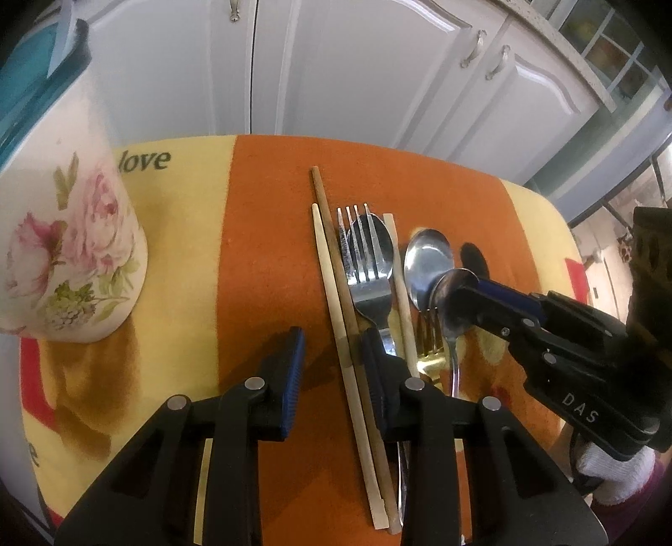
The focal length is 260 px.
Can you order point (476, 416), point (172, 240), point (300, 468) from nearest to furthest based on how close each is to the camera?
point (476, 416)
point (300, 468)
point (172, 240)

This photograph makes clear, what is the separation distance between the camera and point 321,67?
38.8cm

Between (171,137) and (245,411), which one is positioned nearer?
(245,411)

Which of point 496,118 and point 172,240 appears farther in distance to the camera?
point 496,118

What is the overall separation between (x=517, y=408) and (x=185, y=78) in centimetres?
70.5

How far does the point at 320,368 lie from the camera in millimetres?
125

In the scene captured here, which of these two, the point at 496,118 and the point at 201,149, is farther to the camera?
the point at 496,118

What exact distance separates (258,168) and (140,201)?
0.087 meters

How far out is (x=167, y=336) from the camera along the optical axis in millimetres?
113

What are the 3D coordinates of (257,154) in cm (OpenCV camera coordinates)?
(-5.3, -8.7, 16.7)

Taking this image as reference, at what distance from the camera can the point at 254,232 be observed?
0.144 meters

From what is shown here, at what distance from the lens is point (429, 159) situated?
0.205 m

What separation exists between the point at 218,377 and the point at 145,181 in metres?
0.142

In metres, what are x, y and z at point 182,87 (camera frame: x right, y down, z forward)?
(-0.319, -0.401, 0.371)

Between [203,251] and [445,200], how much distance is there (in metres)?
0.179

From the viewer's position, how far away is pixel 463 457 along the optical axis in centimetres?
11.7

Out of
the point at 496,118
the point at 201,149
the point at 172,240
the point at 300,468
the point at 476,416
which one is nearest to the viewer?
the point at 476,416

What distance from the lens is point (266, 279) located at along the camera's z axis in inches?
5.35

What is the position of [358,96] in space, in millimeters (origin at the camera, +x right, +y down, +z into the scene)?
(56, -383, 456)

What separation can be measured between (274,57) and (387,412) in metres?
0.554

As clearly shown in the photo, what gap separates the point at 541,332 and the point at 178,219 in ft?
0.682

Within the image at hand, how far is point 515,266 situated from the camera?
0.601ft

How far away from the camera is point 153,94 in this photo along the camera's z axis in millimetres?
363
